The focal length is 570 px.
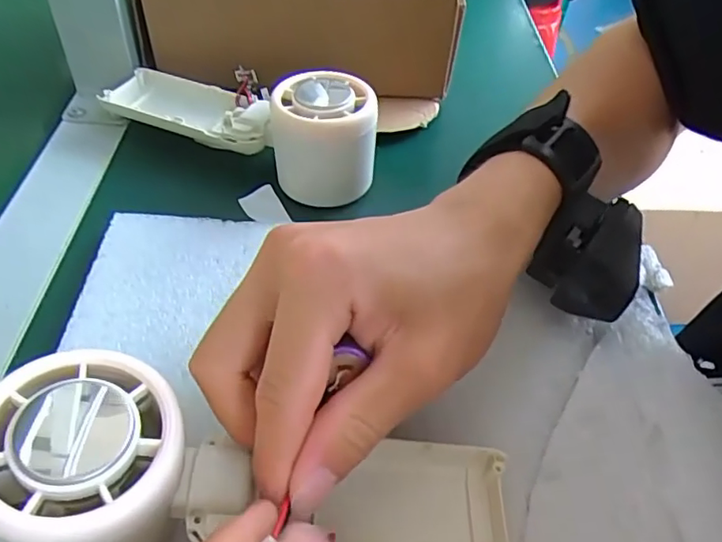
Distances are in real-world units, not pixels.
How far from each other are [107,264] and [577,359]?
22.0cm

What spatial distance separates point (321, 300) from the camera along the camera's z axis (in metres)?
0.164

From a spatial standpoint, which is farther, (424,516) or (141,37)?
(141,37)

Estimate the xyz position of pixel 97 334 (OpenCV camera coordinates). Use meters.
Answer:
(-0.111, 0.027, 0.242)

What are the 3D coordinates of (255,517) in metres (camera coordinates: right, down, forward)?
(-0.028, 0.066, 0.153)

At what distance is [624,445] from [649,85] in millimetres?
189

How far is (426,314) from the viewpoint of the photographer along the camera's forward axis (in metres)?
0.174

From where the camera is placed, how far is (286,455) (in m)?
0.163

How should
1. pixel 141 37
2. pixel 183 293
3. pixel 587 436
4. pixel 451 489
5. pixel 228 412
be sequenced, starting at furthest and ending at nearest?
pixel 141 37, pixel 183 293, pixel 587 436, pixel 451 489, pixel 228 412

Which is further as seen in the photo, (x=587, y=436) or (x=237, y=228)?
(x=237, y=228)

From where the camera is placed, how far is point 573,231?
0.827ft

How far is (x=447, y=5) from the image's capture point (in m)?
0.357

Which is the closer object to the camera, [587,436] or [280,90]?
[587,436]

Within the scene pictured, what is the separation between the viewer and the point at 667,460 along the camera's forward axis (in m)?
0.220

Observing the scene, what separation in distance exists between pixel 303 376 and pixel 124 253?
0.505 ft

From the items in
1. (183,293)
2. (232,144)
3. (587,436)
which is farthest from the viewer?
(232,144)

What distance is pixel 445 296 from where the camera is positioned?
6.96 inches

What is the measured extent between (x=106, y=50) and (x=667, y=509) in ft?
1.247

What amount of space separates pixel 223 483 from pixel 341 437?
0.135 feet

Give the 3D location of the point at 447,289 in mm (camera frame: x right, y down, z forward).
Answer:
(27, 6, 177)

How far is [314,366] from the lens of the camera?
0.163 m

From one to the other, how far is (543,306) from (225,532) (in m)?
0.184

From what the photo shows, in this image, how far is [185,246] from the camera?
11.06 inches
